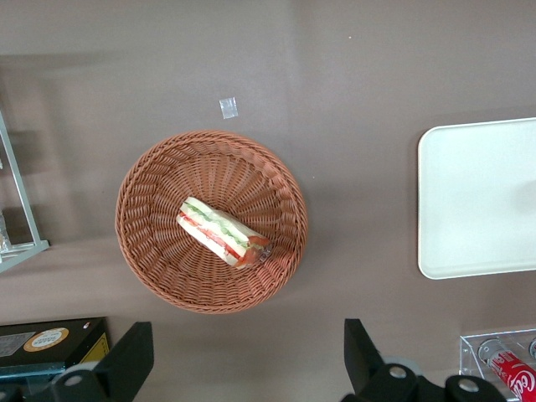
Input: Does the distance from the fingertips to the basket at column 152, row 252, in a straight line, come to at most 1000 millimetres?
A: Yes
B: No
Output: A: Yes
Input: Tell me the move, in the camera's own directions (left/right, up/down, forward/back), that brings the basket at column 152, row 252 to where the sandwich at column 222, row 232 is.
A: left: 130 millimetres / up: 41 millimetres / back: 83 millimetres
B: right: 130 millimetres / up: 41 millimetres / back: 83 millimetres
C: left: 130 millimetres / down: 41 millimetres / back: 83 millimetres
D: right: 130 millimetres / down: 41 millimetres / back: 83 millimetres
Output: B: right: 130 millimetres / up: 41 millimetres / back: 83 millimetres
